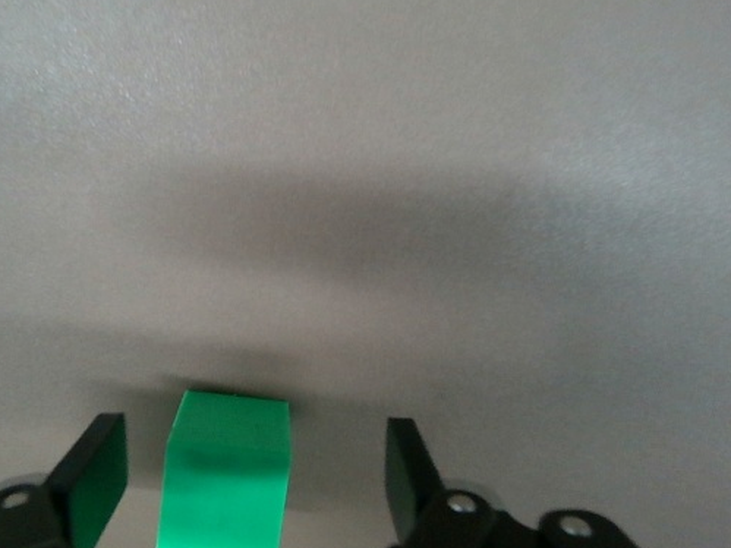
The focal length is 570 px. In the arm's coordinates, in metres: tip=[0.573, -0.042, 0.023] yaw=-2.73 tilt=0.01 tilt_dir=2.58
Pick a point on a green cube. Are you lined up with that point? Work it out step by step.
Green cube: at (224, 495)
Where the gripper would land: (256, 462)
Offset right in the picture ≈ -0.008 m
Offset up in the picture ≈ 0.000 m
Picture right, in the arm's axes = (cos(yaw), sin(yaw)) = (cos(-2.73), sin(-2.73)) = (-0.916, -0.400)
Picture up, in the arm's axes = (-sin(yaw), cos(yaw)) = (0.400, -0.916)
Move = offset right × picture right + offset up × picture up = -0.008 × (-0.916, -0.400) + 0.000 × (0.400, -0.916) = (0.007, 0.003) m
New position = tip + move = (0.573, -0.042) + (0.007, 0.003) = (0.580, -0.039) m
Length of the move = √(0.007² + 0.003²) = 0.008 m
Lined up (within 0.02 m)? 0.008 < 0.02, so yes
